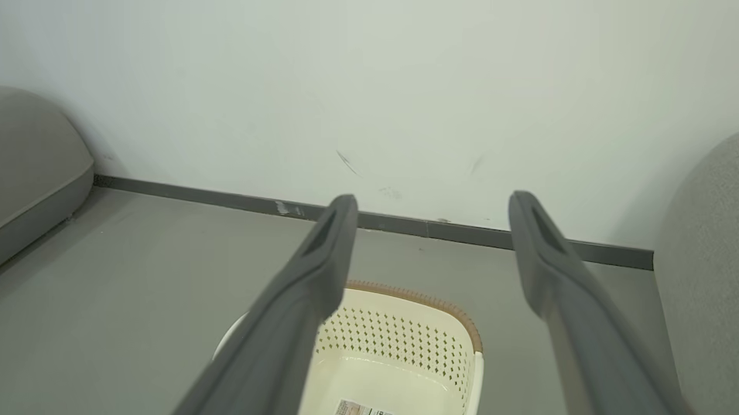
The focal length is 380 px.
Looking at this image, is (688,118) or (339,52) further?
(339,52)

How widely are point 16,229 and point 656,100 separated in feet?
3.92

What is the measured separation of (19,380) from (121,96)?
0.59 m

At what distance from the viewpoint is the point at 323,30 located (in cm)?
58.7

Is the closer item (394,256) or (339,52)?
(339,52)

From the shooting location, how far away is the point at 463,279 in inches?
27.41

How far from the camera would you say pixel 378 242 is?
813 mm

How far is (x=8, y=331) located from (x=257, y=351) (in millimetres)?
1006

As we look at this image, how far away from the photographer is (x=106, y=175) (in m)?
1.17

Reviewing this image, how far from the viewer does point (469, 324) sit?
0.44 meters

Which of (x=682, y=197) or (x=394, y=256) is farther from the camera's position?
(x=394, y=256)

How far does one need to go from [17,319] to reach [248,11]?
0.76 meters

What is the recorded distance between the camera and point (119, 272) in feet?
2.88

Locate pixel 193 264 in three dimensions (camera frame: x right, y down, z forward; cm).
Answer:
(-36.9, 12.0, 85.5)

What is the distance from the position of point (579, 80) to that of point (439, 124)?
21.6 cm

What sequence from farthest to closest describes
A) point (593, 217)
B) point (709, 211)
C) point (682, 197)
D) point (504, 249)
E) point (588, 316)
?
point (504, 249) > point (593, 217) > point (682, 197) > point (709, 211) > point (588, 316)

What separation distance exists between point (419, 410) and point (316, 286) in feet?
1.69

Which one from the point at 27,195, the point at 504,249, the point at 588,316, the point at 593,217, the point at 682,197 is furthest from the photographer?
the point at 27,195

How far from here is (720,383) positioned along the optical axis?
0.29 metres

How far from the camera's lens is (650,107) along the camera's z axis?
45.5 centimetres

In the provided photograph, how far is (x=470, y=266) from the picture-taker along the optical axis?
2.352 ft

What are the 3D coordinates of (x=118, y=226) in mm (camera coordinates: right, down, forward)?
(-624, 45, 1015)

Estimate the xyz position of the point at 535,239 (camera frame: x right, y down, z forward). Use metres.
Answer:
(0.038, 0.007, 0.084)
